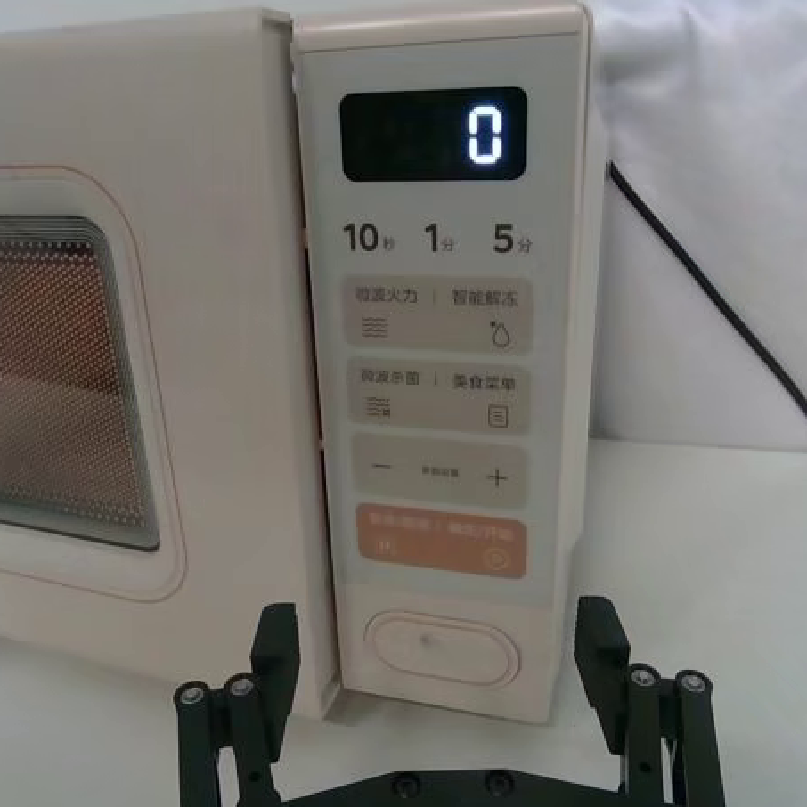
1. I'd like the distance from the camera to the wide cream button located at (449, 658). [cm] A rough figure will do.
25 centimetres
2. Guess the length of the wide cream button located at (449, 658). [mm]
56 millimetres
